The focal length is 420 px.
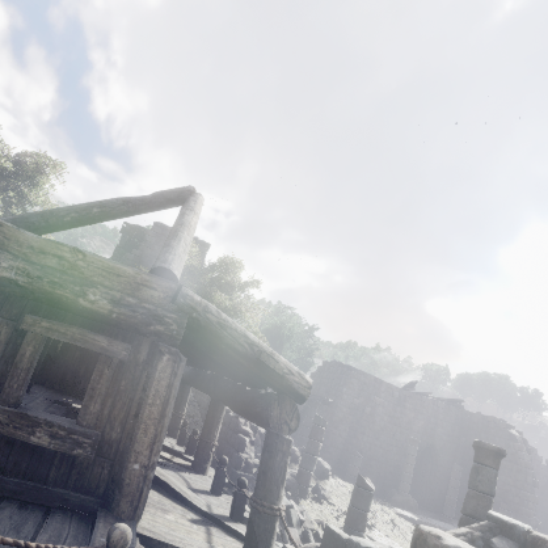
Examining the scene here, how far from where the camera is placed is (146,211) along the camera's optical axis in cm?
956

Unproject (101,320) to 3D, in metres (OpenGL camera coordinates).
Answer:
(-2.29, -0.63, -5.41)

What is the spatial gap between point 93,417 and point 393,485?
1049 inches

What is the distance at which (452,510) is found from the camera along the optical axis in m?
24.6

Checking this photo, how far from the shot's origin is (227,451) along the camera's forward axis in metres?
13.4

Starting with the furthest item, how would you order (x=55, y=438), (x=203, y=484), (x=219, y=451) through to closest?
1. (x=219, y=451)
2. (x=203, y=484)
3. (x=55, y=438)

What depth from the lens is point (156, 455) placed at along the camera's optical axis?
17.4 feet

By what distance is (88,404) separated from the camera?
16.8ft

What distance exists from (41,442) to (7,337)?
135cm

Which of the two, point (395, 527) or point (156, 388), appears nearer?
point (156, 388)

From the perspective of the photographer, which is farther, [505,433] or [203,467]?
[505,433]

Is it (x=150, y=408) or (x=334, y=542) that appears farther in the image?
(x=334, y=542)

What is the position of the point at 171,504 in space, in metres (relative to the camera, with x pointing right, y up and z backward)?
(-1.73, -3.84, -6.81)

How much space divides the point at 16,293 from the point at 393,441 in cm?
2698

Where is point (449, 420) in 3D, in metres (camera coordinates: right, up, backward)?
(11.93, -10.13, -29.35)

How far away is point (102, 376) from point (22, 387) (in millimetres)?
918

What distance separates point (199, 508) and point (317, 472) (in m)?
11.2

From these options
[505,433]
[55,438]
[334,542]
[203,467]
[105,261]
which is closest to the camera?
[55,438]

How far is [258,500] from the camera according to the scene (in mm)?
5743

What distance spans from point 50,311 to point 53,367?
30.4 feet

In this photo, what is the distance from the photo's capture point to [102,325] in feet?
17.9

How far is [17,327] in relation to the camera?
5075mm

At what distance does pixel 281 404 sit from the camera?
627 centimetres
